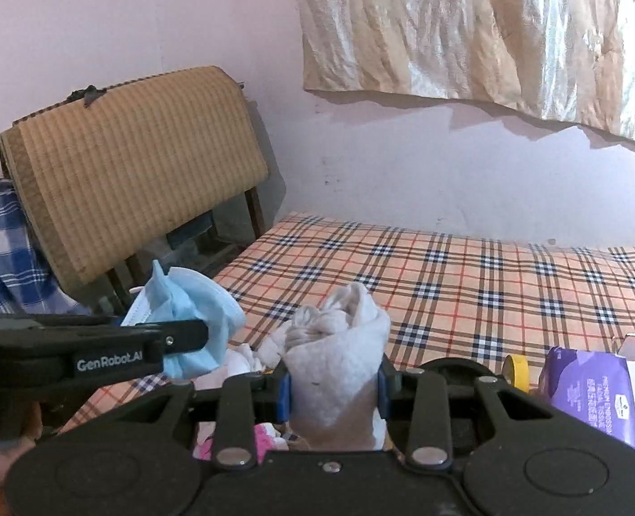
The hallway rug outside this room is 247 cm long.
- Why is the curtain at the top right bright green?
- It isn't green; it's shiny beige.
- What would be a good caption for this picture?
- Robot gripper holding a white cloth bundle
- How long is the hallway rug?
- 247 cm
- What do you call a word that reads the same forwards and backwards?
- It is called a palindrome.
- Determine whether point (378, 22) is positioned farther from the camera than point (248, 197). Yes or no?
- no
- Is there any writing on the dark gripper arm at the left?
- Yes, it has lettering printed on it in white.
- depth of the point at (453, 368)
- 8.2 inches
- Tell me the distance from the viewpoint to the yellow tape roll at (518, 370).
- 10.4 inches
